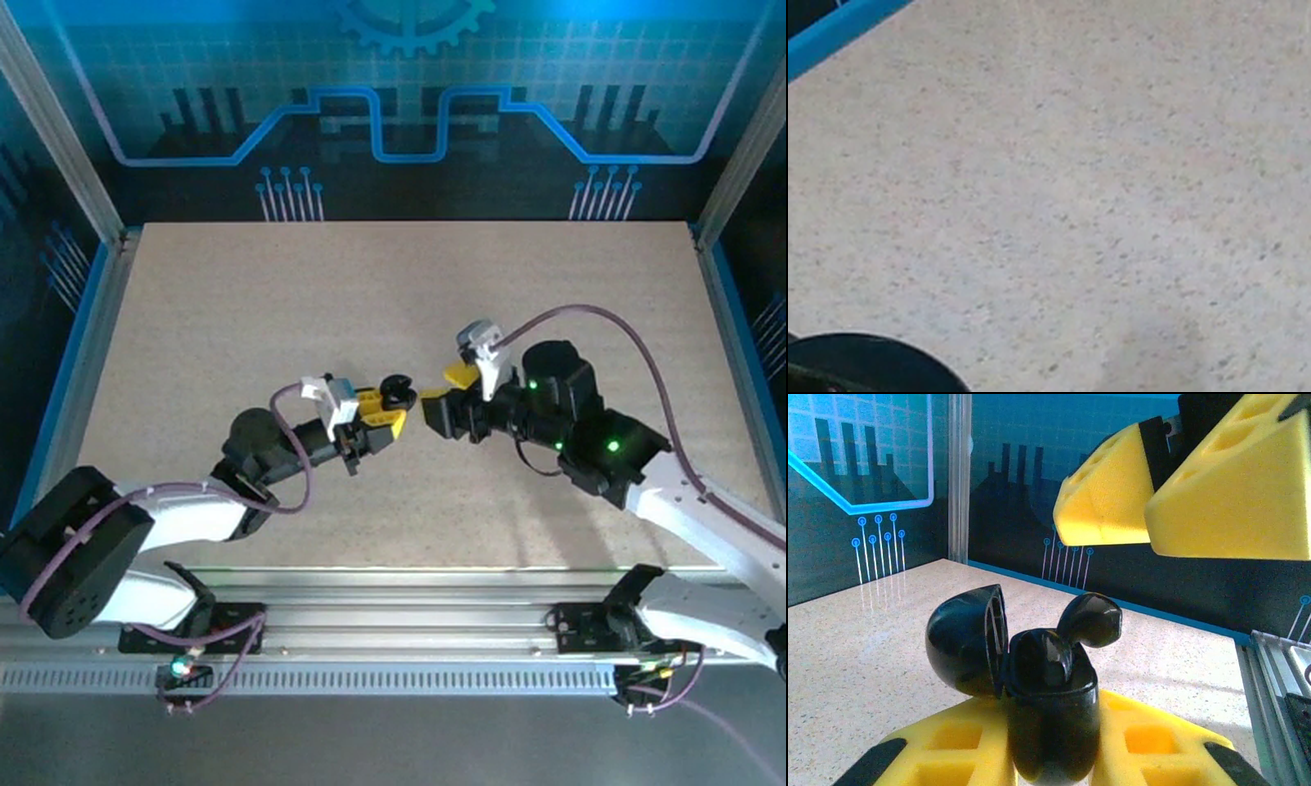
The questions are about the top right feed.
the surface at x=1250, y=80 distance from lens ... 57.4 centimeters
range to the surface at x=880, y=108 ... 63.2 centimeters
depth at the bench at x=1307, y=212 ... 47.2 centimeters
